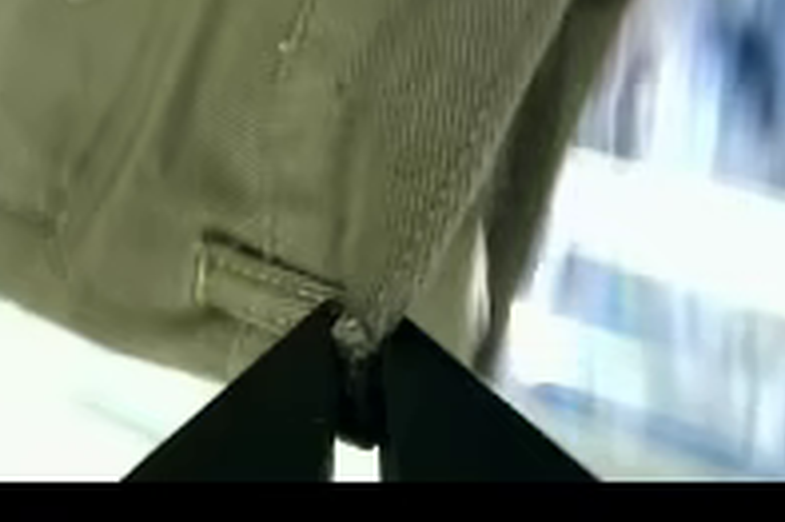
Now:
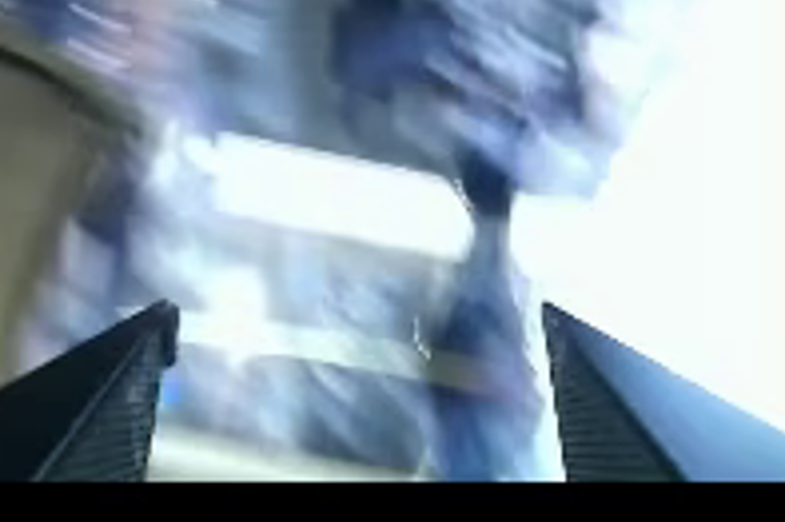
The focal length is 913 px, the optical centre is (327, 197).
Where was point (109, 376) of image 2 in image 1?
on the gripper
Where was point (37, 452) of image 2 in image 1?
on the gripper
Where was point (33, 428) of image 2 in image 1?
on the gripper
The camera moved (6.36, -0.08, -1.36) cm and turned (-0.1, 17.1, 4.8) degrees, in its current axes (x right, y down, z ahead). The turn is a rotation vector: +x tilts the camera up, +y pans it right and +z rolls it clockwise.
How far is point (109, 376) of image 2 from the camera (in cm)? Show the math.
In image 1: it moves with the camera, so can't triangulate
Depth by eye ≈ 14.7 cm
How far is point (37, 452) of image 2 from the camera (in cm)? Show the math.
In image 1: it moves with the camera, so can't triangulate
Depth by eye ≈ 12.4 cm
